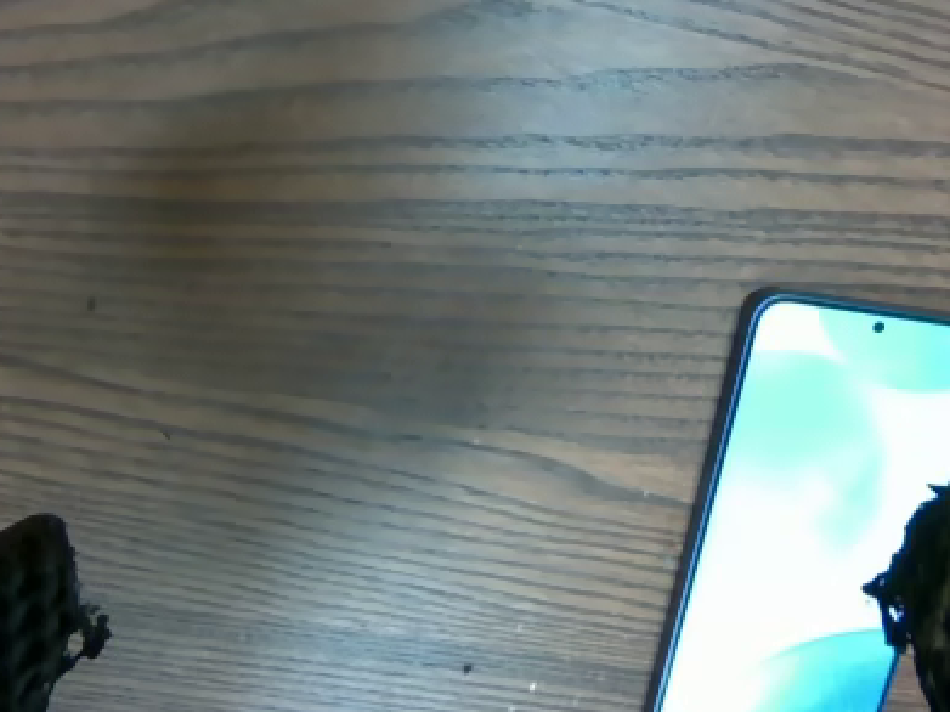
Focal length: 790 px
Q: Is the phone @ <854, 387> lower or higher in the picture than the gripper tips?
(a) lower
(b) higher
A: (b)
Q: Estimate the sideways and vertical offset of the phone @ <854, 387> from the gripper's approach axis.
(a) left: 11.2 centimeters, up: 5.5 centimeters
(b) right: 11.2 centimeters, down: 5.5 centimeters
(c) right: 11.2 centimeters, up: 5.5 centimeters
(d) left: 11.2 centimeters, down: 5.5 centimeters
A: (b)
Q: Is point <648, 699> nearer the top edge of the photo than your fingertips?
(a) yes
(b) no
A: (b)
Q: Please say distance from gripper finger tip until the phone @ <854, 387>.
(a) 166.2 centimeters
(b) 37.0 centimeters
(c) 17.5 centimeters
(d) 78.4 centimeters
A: (c)
